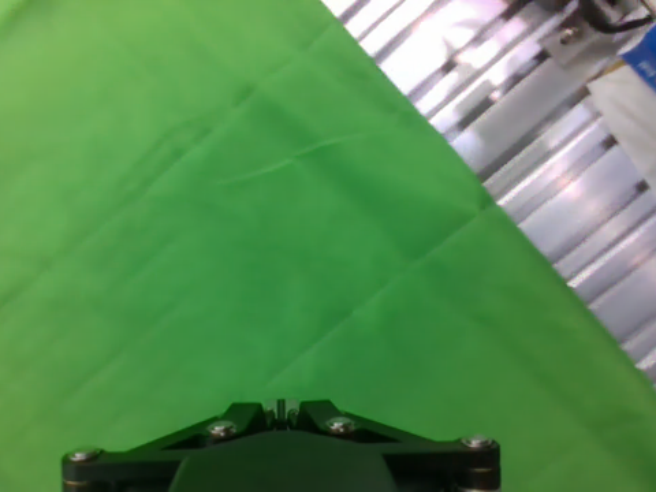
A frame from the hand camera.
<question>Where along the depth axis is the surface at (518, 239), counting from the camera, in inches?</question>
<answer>Approximately 17.5 in.</answer>
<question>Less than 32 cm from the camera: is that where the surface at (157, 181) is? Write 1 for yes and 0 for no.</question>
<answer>0</answer>
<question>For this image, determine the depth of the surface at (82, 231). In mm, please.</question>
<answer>The depth is 442 mm.</answer>
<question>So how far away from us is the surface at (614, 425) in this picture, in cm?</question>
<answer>About 45.9 cm.</answer>
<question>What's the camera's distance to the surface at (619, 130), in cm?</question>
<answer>It's roughly 43.3 cm from the lens.</answer>
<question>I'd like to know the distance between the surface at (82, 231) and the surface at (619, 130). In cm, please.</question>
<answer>I'd say 38.3 cm.</answer>
